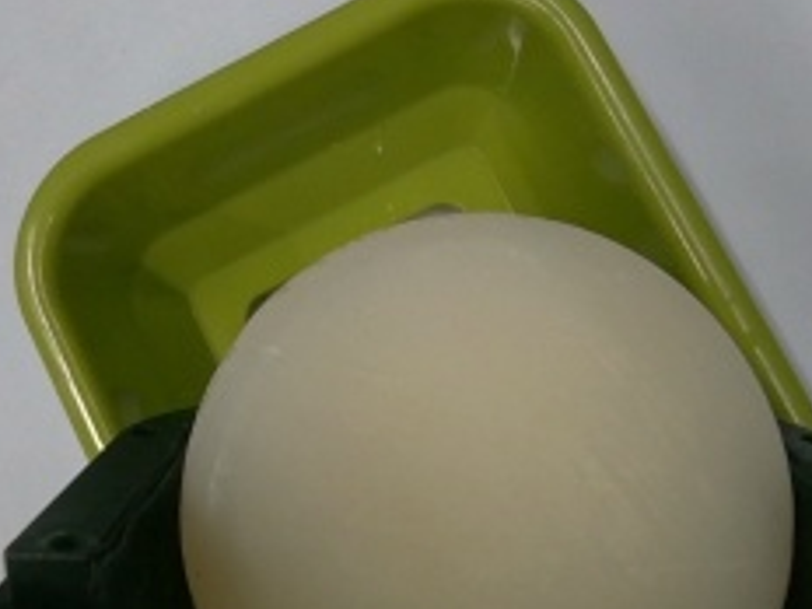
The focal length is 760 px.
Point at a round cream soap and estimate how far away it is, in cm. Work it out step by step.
Position in the image: (488, 512)
Edges: (183, 516), (789, 516)
Size in pixels = 789 - 183 = 606 px
Actual size: about 6.2 cm
Distance from the camera = focal length * actual size / size in pixels = 760 * 6.2 / 606 = 7.8 cm
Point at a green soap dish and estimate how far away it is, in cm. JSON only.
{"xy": [446, 99], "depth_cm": 12.6}
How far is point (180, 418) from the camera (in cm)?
9.8
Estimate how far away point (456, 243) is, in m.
0.076
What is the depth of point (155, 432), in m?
0.087
